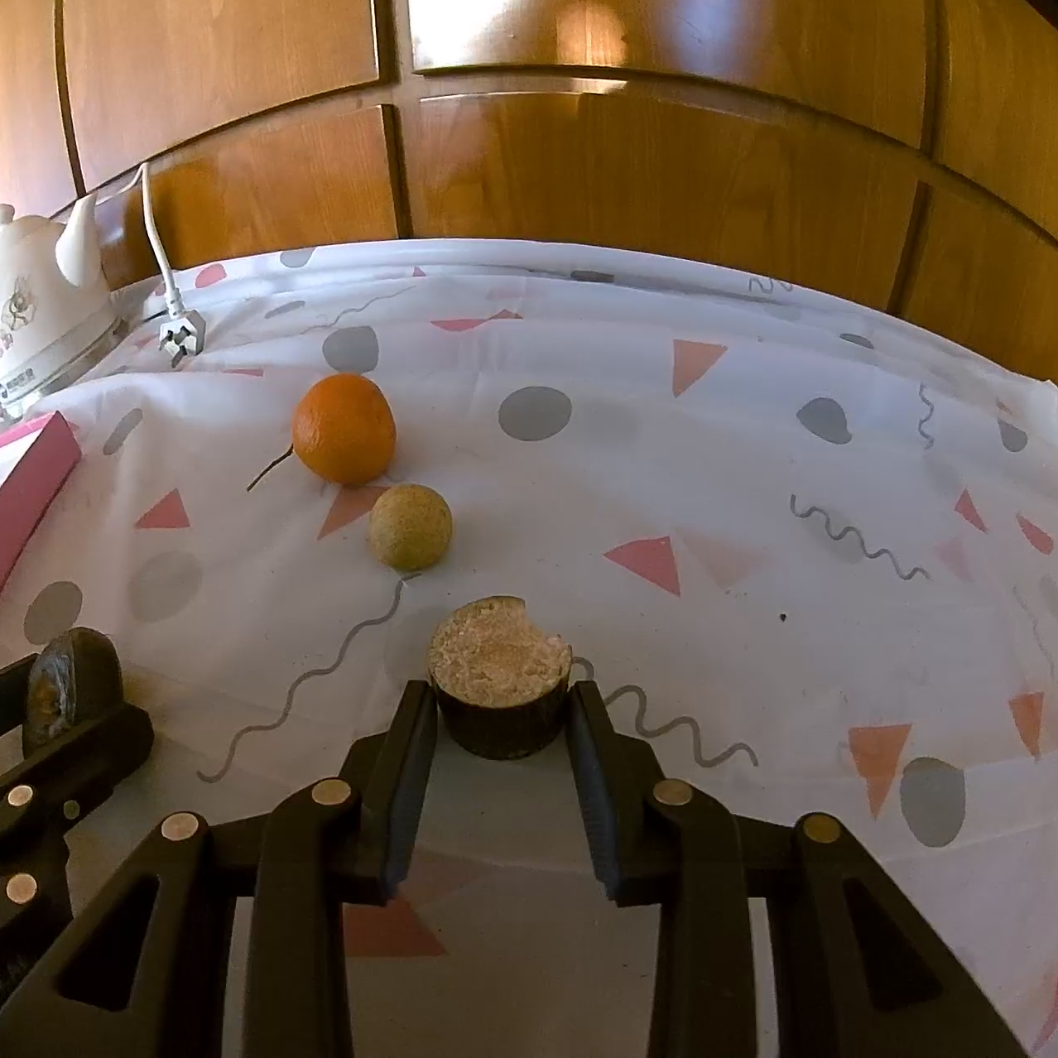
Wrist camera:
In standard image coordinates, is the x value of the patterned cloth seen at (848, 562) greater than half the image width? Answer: Yes
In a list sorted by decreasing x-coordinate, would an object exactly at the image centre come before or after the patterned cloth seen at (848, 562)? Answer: After
